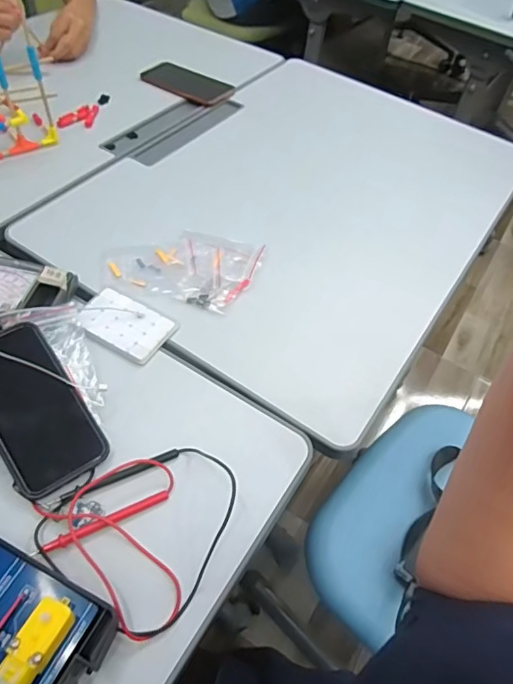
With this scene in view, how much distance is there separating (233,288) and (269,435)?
7.23 inches

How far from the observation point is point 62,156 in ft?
2.43

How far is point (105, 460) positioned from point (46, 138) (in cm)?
51.5

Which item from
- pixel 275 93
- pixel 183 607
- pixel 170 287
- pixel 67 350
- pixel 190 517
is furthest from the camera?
pixel 275 93

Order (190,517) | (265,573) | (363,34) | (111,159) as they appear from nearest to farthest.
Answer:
(190,517), (111,159), (265,573), (363,34)

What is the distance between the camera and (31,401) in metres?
0.45

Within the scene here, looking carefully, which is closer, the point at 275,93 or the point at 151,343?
the point at 151,343

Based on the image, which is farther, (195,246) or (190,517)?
(195,246)

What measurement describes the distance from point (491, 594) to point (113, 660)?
261 millimetres

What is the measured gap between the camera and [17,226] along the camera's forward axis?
624 mm

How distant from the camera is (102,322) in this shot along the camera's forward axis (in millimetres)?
540

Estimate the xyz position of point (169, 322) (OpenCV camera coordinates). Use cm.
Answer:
(-9.4, -2.1, 54.6)

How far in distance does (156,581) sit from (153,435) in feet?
0.43

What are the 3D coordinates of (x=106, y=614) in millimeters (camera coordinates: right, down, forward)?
(-104, 188, 348)

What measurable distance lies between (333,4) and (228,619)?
1.48 metres

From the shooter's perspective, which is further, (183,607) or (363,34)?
(363,34)

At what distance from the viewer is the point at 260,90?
873mm

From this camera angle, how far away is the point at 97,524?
412 mm

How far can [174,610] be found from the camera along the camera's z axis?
1.256 feet

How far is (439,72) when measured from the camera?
2307 millimetres

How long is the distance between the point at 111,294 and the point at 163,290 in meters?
0.06

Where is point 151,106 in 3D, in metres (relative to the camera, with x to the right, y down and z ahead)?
(-0.170, -0.381, 0.817)

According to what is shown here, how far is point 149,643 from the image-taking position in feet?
1.21
